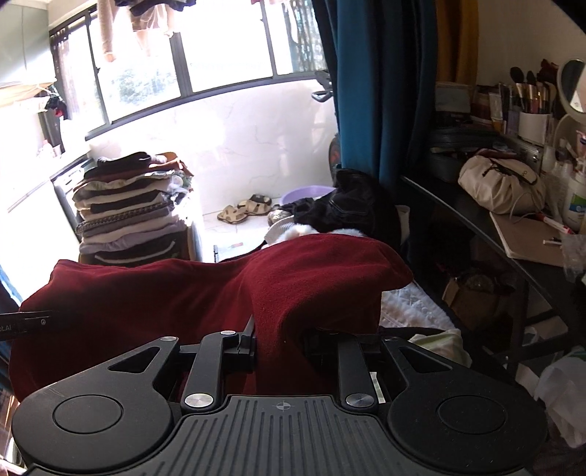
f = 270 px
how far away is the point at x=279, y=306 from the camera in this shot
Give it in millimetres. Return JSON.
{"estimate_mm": 97}
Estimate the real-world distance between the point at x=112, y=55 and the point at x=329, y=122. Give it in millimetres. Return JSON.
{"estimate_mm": 1637}
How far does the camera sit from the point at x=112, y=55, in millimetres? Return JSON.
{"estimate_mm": 1095}
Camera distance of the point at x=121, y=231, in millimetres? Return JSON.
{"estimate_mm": 835}
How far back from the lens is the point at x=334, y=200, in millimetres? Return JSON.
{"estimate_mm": 802}
